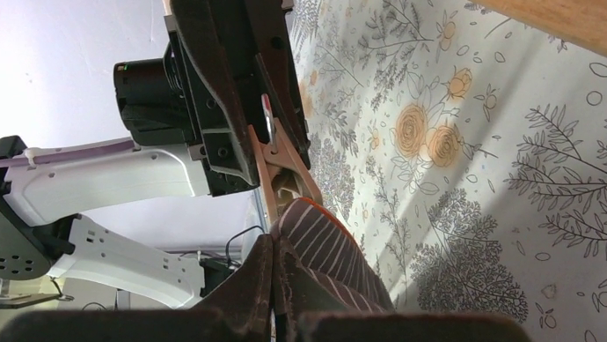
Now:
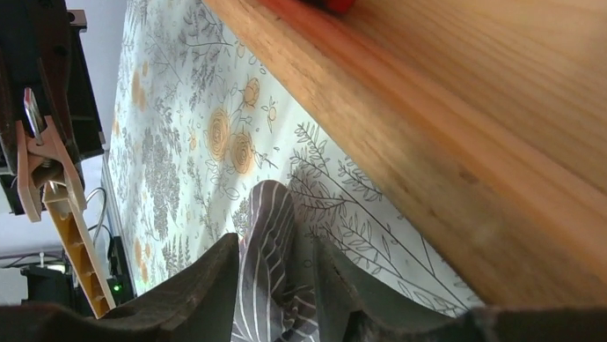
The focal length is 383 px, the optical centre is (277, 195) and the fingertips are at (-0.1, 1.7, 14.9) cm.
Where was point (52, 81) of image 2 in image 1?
[274, 78]
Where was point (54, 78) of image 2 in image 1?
[275, 74]
